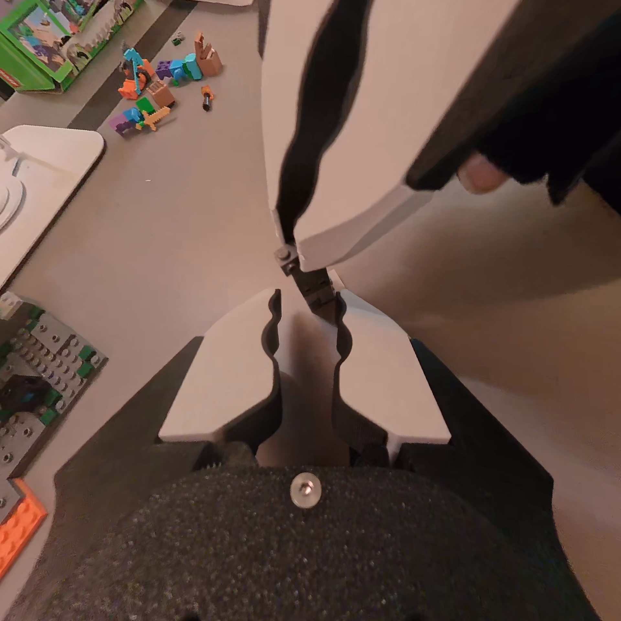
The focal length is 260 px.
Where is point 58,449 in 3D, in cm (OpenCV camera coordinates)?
(-15.3, 8.4, 15.8)

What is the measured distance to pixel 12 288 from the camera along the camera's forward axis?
213 millimetres

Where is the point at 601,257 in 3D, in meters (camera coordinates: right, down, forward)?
(0.153, -0.028, 0.137)

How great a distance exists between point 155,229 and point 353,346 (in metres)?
0.20

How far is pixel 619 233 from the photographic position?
13.9 centimetres

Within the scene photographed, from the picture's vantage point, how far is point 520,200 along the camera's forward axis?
156mm

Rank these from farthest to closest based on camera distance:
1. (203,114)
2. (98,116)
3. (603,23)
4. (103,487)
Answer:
(98,116) > (203,114) > (103,487) > (603,23)

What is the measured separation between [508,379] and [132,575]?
0.15 m

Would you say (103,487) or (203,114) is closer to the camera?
(103,487)

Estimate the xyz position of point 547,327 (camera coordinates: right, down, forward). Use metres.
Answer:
(0.119, 0.009, 0.131)

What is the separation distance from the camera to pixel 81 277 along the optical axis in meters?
0.20

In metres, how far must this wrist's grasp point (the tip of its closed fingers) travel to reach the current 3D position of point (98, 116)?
0.33

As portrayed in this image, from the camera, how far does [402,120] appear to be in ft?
0.17

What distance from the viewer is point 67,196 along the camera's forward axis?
0.24 m

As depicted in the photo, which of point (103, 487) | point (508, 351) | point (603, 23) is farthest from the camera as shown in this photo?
point (508, 351)

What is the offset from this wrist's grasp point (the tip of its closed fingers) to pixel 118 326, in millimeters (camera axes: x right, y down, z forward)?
(-132, 20, 37)

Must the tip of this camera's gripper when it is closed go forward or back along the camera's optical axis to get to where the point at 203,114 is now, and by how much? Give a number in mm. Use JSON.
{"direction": "forward", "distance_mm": 101}

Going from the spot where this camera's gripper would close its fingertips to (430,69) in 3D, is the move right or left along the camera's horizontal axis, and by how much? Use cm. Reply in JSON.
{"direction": "right", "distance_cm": 2.2}

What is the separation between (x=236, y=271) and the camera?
178mm

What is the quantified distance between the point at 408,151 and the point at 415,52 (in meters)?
0.01

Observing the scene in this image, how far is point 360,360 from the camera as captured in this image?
0.275 feet

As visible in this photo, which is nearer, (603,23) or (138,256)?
(603,23)

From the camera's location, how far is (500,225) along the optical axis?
153 millimetres

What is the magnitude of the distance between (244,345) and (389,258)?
10.9cm

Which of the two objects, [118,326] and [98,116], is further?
[98,116]

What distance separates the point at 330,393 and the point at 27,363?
0.21m

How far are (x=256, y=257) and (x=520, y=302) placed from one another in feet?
0.51
